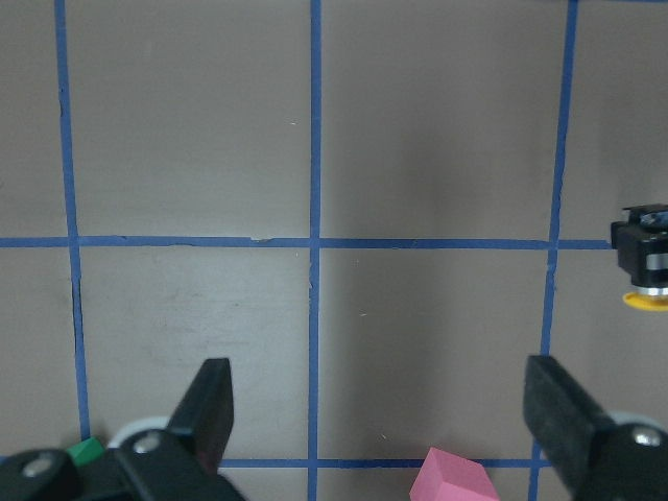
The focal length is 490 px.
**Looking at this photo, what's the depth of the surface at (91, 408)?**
0.509 m from the camera.

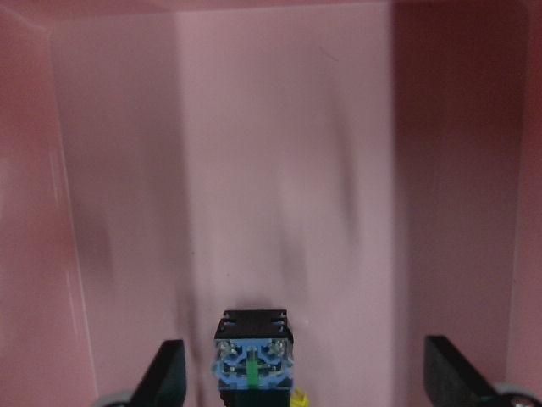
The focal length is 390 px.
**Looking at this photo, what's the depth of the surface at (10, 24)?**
0.158 m from the camera.

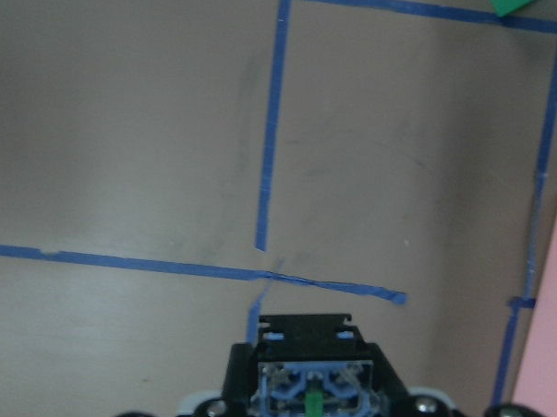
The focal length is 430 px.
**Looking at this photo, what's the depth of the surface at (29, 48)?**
0.344 m from the camera.

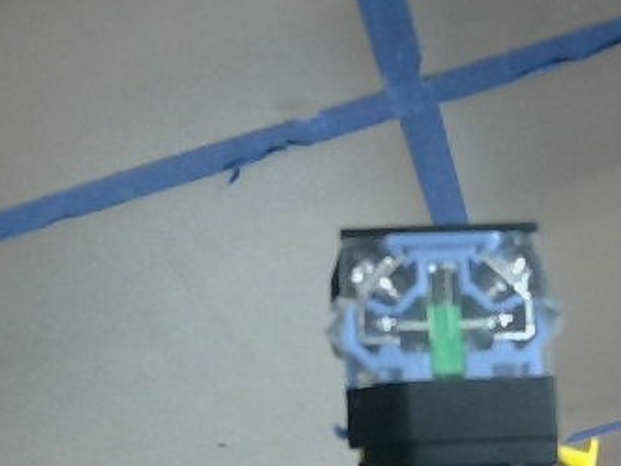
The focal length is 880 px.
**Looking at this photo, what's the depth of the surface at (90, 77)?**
0.188 m from the camera.

